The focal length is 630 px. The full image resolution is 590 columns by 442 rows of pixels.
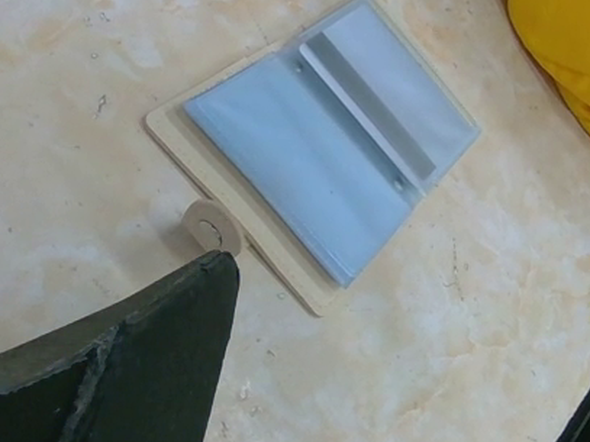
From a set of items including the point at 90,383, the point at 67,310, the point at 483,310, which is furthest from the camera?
the point at 483,310

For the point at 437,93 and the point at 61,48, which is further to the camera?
the point at 437,93

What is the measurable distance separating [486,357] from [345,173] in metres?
0.11

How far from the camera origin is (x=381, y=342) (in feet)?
0.87

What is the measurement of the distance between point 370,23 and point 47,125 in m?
0.16

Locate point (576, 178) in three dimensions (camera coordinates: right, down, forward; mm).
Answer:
(179, -26, 376)

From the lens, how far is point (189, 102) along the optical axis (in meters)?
0.25

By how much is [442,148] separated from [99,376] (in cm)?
24.2

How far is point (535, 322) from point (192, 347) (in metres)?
0.24

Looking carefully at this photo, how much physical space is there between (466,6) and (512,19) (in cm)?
3.8

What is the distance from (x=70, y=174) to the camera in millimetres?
231

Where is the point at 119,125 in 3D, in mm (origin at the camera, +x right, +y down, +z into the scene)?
(-63, -36, 246)

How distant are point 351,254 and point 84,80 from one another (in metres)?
0.12

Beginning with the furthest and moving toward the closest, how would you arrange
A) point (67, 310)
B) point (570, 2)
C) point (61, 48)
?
point (570, 2), point (61, 48), point (67, 310)

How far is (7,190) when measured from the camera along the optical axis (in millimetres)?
220

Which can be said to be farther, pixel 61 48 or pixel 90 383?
pixel 61 48

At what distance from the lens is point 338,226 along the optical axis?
261 millimetres

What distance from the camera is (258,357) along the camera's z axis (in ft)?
0.78

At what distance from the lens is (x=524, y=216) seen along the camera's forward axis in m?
0.34

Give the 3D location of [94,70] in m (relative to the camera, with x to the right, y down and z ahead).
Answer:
(-0.074, -0.057, 0.250)

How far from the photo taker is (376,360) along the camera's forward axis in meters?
0.26

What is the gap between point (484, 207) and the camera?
1.065ft

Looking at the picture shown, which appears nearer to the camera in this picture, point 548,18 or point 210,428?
point 210,428
